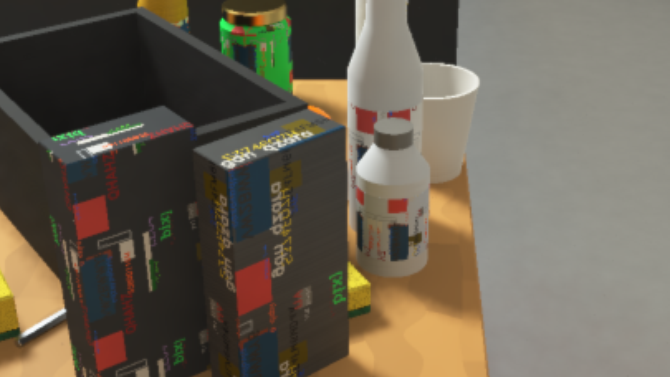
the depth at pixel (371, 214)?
Approx. 81.2 centimeters

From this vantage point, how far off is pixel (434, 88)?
Approx. 99.4 centimeters

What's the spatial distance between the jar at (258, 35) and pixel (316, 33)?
Approx. 34.1 centimeters

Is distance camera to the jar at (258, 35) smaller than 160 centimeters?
Yep

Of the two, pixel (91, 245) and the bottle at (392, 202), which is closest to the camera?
Pixel (91, 245)

